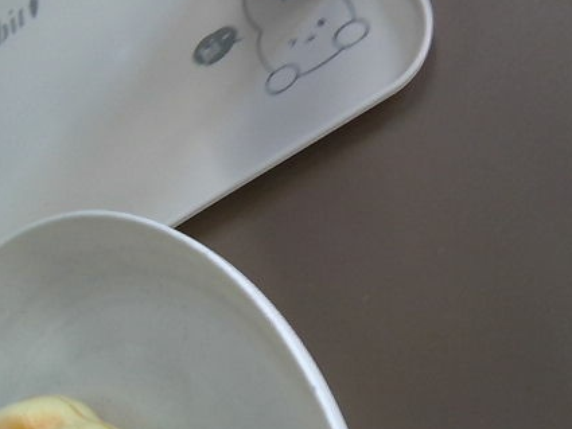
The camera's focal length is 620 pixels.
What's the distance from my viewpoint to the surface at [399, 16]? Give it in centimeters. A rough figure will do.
29 centimeters
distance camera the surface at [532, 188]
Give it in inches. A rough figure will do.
10 inches
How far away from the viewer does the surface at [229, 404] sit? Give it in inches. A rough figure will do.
7 inches
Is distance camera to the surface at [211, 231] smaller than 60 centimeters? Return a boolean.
true
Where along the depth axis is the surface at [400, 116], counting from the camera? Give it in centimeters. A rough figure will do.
29 centimeters
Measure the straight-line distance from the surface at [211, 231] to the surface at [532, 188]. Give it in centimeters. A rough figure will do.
16 centimeters
